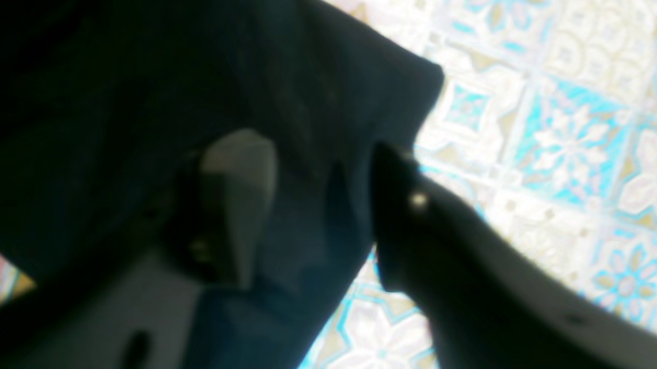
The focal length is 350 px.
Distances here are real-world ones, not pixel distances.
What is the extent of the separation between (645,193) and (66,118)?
1.280 ft

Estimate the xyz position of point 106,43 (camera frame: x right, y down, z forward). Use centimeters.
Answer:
(-10.6, -6.7, 16.1)

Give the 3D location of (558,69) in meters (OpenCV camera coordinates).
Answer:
(0.161, -0.081, 0.258)

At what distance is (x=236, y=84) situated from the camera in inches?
7.06

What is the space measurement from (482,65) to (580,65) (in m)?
0.080

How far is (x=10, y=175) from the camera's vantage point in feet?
0.498

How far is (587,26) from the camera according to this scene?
0.263 meters

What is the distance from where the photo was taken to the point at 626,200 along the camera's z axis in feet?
0.924

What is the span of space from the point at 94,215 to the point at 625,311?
371mm

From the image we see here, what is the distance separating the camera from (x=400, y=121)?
0.205 meters

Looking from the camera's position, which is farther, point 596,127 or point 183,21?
point 596,127

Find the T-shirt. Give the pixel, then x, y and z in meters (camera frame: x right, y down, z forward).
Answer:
(151, 82), at (-0.087, -0.050, 0.168)

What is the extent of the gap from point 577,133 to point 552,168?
0.033 metres

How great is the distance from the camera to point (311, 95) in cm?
18.8

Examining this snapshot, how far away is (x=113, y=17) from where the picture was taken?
0.525 ft

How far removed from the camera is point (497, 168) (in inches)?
9.84

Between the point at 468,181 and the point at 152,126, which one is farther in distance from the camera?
the point at 468,181

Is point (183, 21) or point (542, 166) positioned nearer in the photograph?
point (183, 21)
